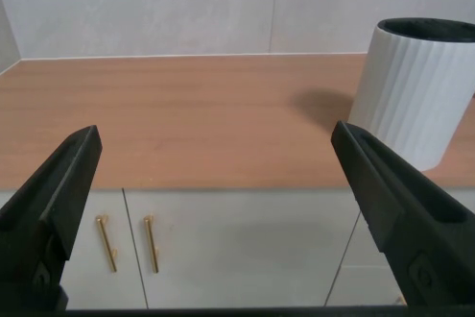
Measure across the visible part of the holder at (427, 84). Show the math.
True size ≈ 14.8 cm
Edges: (368, 54), (468, 105)
Size in the image = √((468 − 368)² + (105 − 54)²) = 112 px
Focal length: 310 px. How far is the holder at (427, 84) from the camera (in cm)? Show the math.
Depth = focal length × true size / size in the image = 310 × 14.8 / 112 = 41.0 cm
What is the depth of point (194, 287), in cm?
67.2
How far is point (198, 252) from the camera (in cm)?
59.0
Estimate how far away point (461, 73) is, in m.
0.388
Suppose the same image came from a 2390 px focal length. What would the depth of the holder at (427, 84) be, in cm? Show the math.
Depth = focal length × true size / size in the image = 2390 × 14.8 / 112 = 315.8 cm
